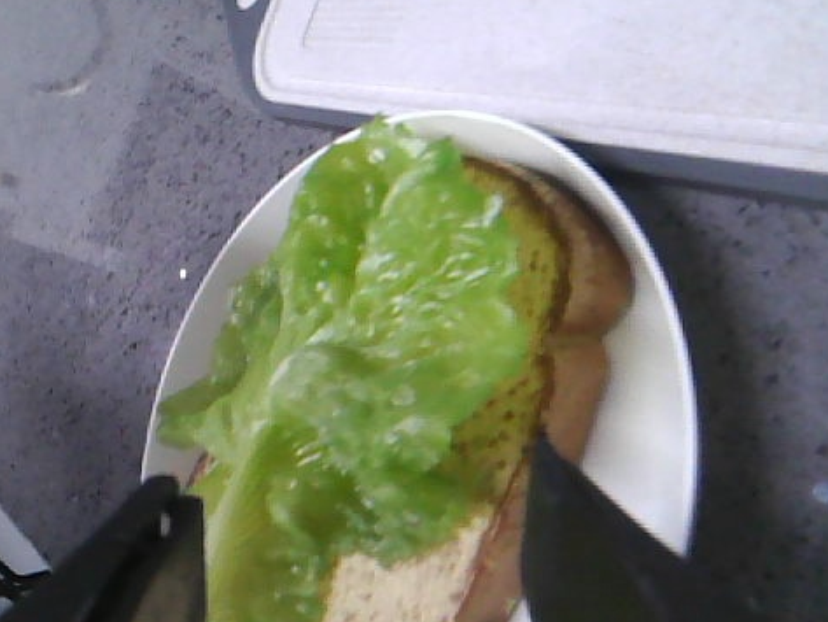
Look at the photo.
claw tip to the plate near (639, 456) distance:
0.086 metres
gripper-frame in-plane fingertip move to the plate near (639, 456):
0.058 metres right and 0.023 metres down
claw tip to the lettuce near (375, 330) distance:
0.080 metres
